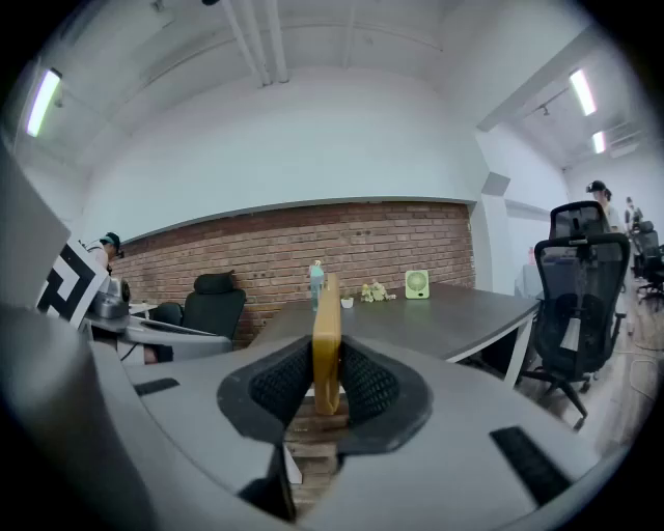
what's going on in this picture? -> a gripper is holding a flat yellowish object up in an office with a grey table, black chairs and a couple of people in the background.
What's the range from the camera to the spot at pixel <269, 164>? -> 937 millimetres.
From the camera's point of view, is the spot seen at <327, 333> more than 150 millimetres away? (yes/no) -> No.
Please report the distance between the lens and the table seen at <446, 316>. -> 510 millimetres.
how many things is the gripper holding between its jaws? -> just one
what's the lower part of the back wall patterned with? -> bricks
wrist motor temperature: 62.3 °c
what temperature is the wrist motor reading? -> 62.3 °c
